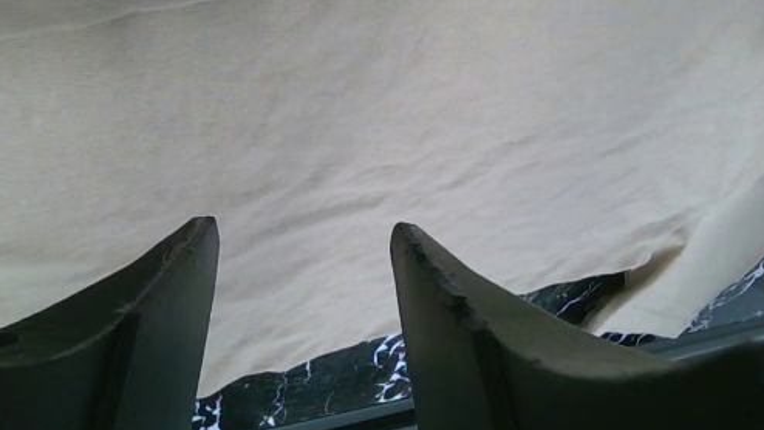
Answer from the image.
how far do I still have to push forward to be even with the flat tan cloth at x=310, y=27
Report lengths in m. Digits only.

0.078

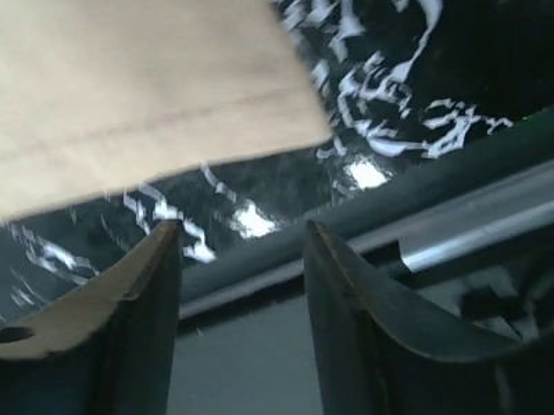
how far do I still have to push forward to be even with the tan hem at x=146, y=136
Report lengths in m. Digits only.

0.053

